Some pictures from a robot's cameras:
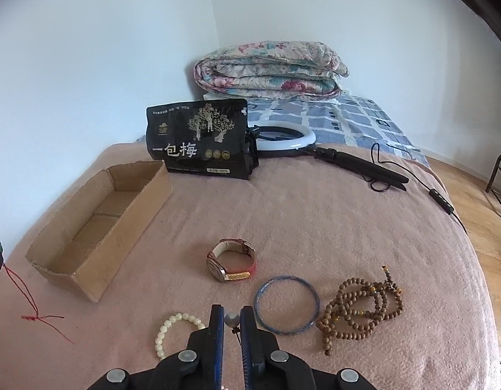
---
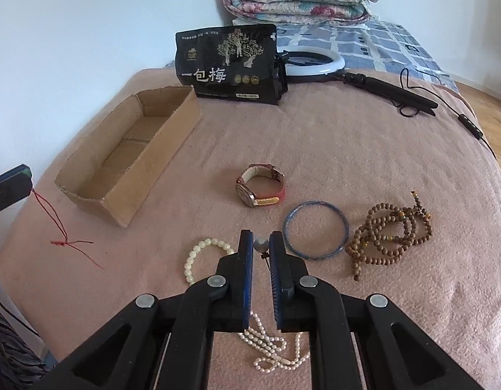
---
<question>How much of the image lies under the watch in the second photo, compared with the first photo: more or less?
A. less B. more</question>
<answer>B</answer>
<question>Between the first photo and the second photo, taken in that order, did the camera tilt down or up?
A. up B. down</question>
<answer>B</answer>
